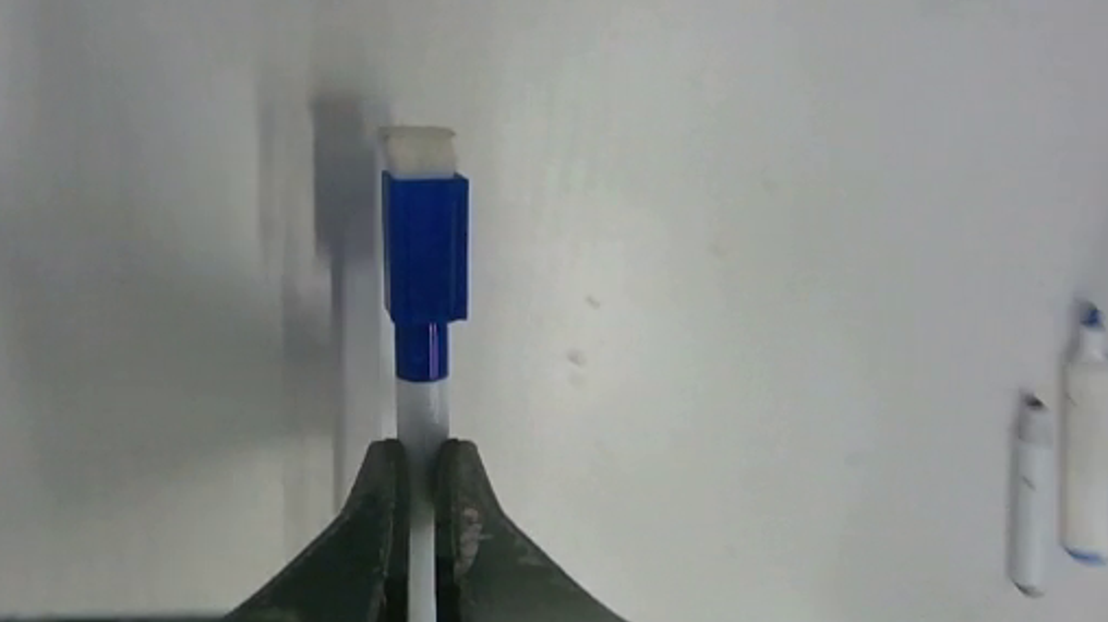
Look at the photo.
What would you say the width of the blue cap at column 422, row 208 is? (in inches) 0.5 in
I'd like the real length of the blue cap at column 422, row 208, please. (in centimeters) 3.2 cm
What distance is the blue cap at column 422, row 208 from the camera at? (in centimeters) 12.5 cm
